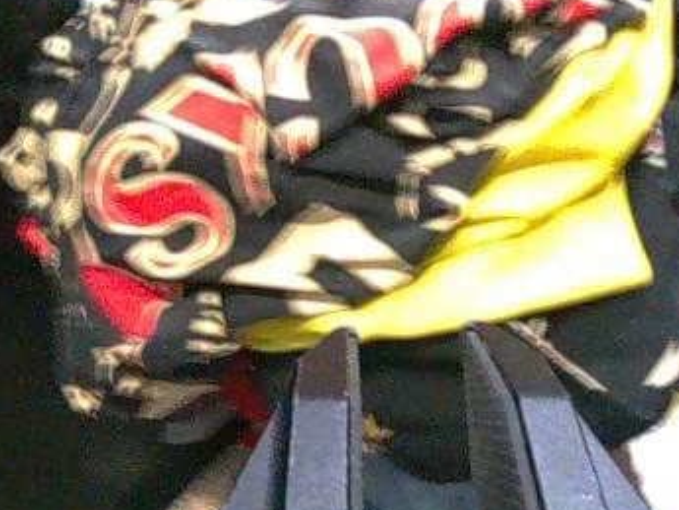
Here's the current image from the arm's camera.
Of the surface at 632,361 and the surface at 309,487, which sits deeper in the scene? the surface at 632,361
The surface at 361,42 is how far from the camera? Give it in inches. 11.5 in
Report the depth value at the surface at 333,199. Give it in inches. 11.3 in
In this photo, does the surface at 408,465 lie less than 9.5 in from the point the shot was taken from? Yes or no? no
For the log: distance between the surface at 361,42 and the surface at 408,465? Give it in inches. 6.4 in
